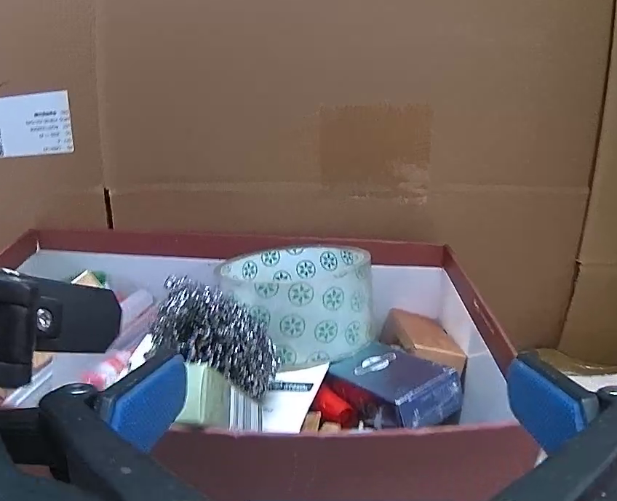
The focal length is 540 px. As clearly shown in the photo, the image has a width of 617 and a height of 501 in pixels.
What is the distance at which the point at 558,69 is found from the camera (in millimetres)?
315

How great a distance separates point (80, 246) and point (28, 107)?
0.099m

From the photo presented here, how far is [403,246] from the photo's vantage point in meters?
0.347

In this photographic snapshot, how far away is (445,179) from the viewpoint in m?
0.344

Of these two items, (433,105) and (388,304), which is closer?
(433,105)

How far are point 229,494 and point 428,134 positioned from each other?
243 mm

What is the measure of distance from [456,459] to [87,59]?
0.972 ft

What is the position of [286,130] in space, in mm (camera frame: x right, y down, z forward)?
(-14, -73, 327)

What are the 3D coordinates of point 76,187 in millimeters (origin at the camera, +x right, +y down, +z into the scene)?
(-155, -41, 336)

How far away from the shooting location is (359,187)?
13.56 inches

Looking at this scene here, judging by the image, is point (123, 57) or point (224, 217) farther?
point (224, 217)

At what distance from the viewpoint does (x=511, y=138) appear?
13.16 inches

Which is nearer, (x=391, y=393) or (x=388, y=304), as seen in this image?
(x=391, y=393)

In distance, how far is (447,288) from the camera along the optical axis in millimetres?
335

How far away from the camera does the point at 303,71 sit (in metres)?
0.312

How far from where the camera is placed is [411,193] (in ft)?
1.141

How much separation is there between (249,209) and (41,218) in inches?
5.80

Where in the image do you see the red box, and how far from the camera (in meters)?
(350, 458), 0.178 meters
